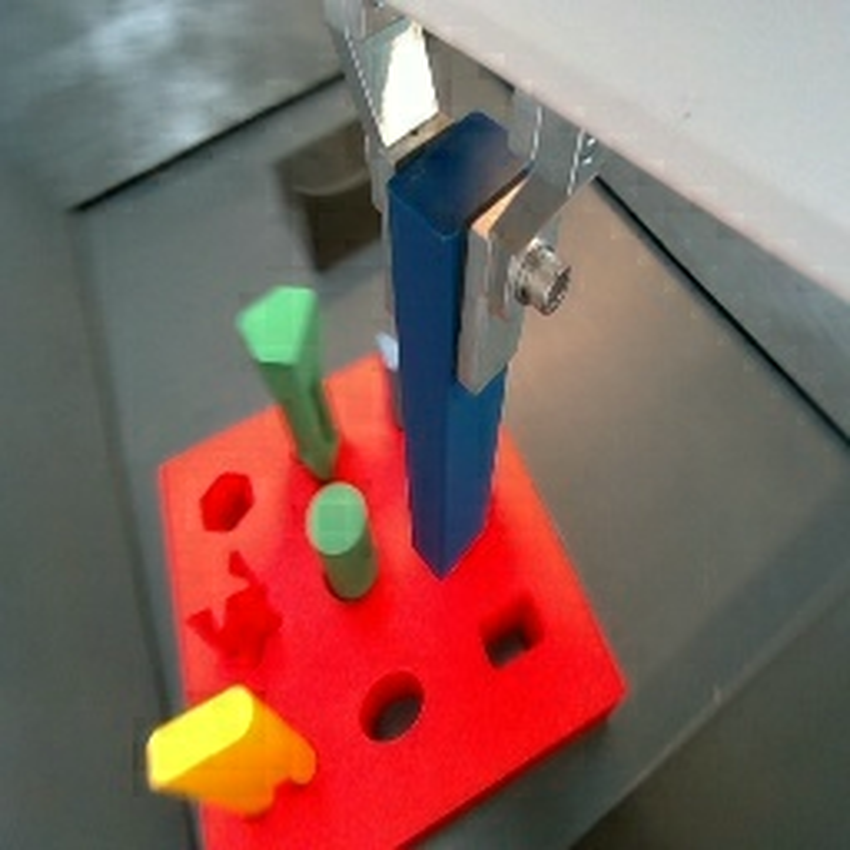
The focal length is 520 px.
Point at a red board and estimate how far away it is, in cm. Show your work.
Location: (330, 665)
Opposite edges: (188, 699), (545, 521)
Size in pixels = √((545 − 188)² + (699 − 521)²) = 399 px
Actual size ≈ 22.8 cm
Depth = focal length × actual size ÷ size in pixels = 520 × 22.8 ÷ 399 = 29.7 cm
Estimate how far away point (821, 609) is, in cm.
33.9
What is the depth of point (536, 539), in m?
0.324
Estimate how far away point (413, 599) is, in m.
0.314
